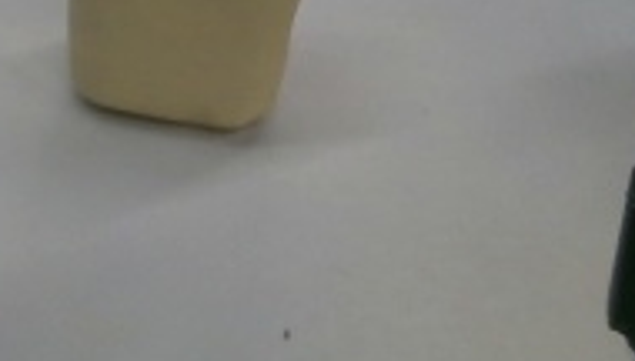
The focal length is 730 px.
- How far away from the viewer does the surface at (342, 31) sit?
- 37 cm.
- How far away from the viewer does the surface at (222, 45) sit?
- 25 cm.
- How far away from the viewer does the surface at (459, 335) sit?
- 24 cm.
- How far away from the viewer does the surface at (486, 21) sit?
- 42 cm.
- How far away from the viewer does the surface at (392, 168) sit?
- 29 cm.
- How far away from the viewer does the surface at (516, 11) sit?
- 44 cm.
